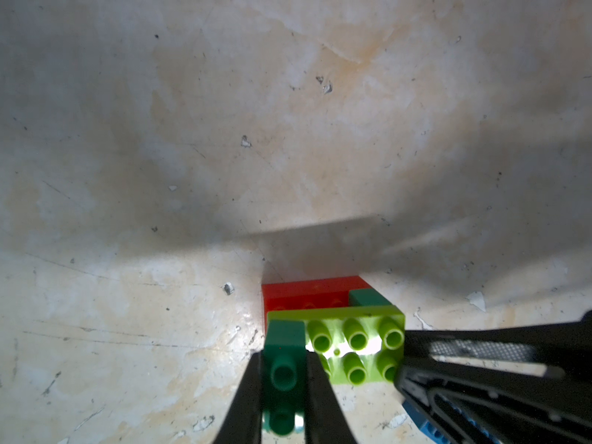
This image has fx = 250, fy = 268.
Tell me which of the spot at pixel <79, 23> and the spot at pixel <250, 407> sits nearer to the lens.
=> The spot at pixel <250, 407>
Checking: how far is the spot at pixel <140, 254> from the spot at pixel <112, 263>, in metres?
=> 0.015 meters
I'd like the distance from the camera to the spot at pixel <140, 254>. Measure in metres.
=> 0.135 meters
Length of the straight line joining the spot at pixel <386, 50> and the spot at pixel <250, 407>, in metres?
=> 0.175 meters
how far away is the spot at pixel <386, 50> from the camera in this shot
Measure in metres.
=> 0.148 meters
